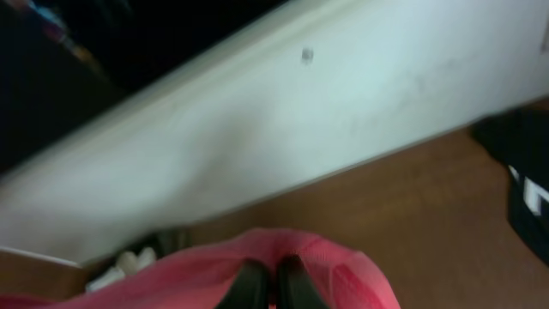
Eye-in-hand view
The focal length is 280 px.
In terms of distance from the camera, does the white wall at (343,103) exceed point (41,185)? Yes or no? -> no
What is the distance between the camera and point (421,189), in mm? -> The depth is 571 millimeters.
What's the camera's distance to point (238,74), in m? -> I'd say 0.459 meters.
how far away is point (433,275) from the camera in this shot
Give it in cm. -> Point (433,275) sits about 48.4 centimeters away.
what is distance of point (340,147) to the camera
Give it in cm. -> Looks like 62.5 centimeters.
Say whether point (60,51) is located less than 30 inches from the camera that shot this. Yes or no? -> yes
